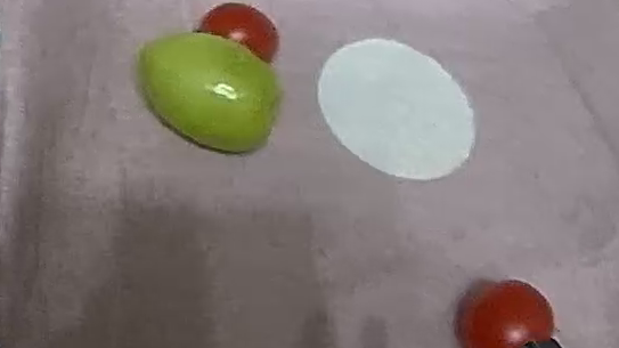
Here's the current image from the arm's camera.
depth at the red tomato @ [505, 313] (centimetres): 20.7
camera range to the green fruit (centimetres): 22.7
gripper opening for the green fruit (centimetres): 5.0
